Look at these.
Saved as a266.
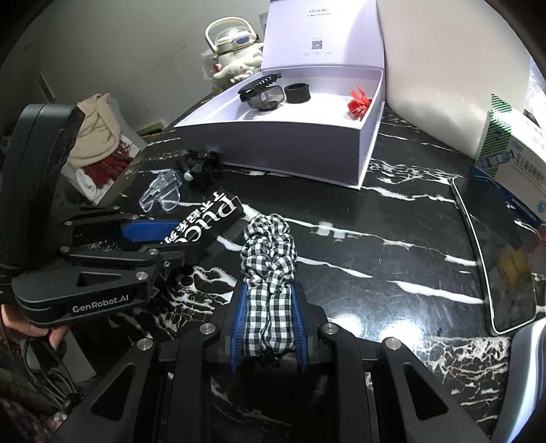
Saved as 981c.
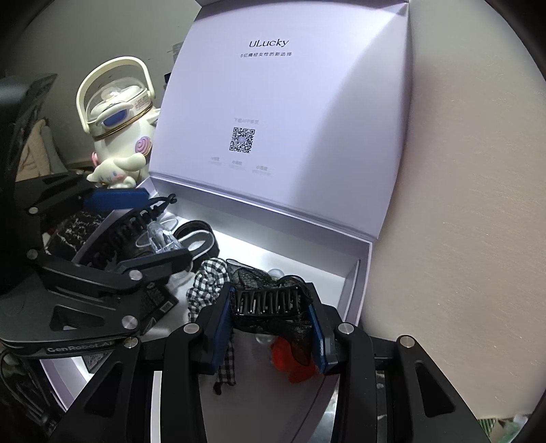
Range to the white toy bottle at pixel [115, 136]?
0.155m
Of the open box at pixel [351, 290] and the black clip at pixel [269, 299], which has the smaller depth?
the black clip
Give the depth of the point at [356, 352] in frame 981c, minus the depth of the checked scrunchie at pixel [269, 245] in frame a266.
-0.068m
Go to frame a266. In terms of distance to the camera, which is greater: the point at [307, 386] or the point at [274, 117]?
the point at [274, 117]
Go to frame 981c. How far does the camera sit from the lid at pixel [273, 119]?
0.134m
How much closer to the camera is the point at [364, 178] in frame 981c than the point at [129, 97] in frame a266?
0.617m
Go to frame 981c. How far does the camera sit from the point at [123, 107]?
0.131m
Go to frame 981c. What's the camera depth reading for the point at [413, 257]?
0.097m
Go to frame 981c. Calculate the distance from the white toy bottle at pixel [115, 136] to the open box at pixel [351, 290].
0.255m
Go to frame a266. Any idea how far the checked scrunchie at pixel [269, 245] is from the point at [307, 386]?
0.090m
